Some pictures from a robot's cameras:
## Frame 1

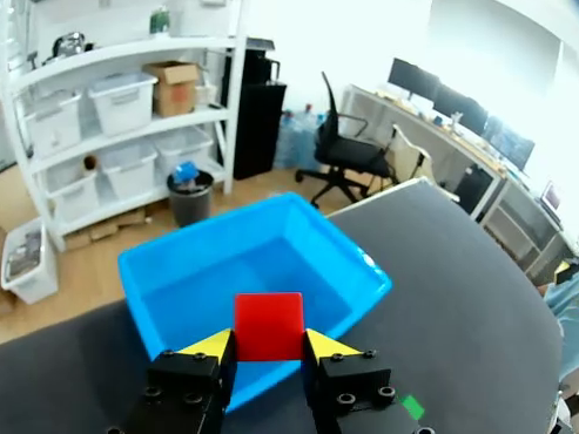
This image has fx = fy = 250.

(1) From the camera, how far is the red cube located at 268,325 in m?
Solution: 0.114 meters
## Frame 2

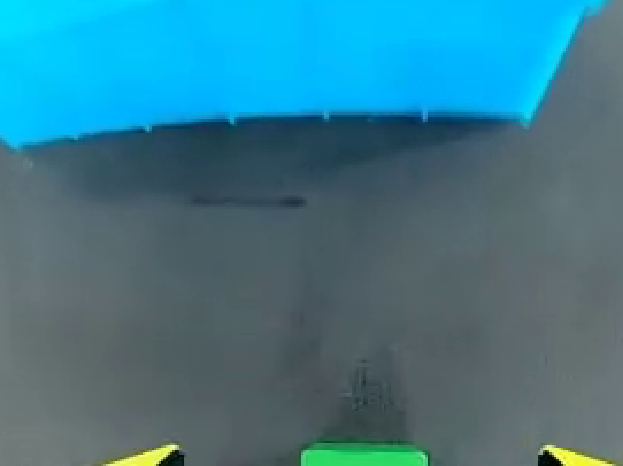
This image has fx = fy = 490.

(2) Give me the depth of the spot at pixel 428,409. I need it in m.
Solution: 0.127 meters
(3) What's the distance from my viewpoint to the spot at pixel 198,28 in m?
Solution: 0.126 meters
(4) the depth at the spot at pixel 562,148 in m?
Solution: 0.153 meters
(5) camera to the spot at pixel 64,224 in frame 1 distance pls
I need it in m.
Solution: 0.922 meters
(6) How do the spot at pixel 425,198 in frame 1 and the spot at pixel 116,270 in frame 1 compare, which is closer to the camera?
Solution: the spot at pixel 425,198 in frame 1
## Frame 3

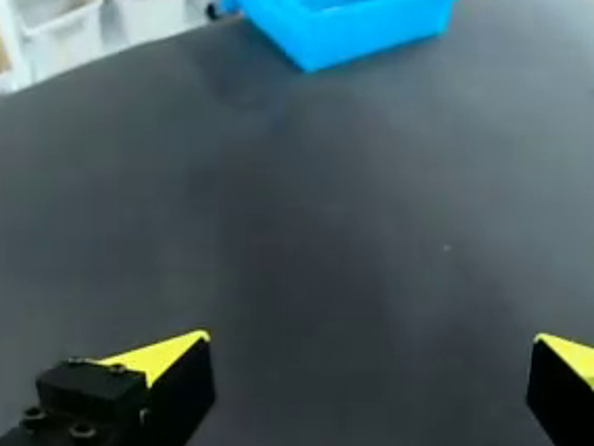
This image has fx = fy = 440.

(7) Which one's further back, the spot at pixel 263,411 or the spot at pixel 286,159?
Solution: the spot at pixel 286,159
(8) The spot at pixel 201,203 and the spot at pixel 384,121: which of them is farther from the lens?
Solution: the spot at pixel 384,121
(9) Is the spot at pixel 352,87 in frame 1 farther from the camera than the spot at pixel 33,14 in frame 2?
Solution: yes
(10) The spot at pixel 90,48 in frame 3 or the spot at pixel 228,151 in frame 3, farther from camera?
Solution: the spot at pixel 90,48 in frame 3
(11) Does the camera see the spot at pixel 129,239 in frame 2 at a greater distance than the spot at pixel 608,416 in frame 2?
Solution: yes
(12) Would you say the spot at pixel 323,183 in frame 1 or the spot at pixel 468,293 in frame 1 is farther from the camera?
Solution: the spot at pixel 323,183 in frame 1
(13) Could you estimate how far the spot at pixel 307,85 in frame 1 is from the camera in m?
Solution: 1.996 meters
